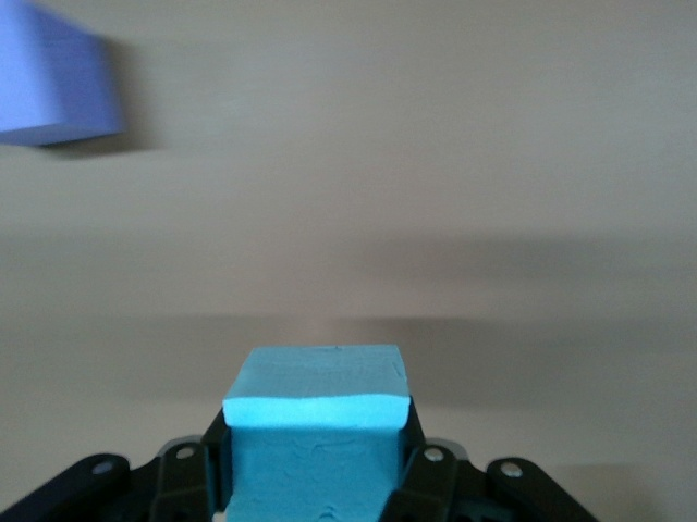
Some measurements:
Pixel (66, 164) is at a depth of 0.283 metres.
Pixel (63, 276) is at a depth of 0.300 metres.
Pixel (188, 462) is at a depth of 0.111 metres.
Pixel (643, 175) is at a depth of 0.267 metres.
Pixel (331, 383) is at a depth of 0.143 metres.
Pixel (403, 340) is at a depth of 0.297 metres.
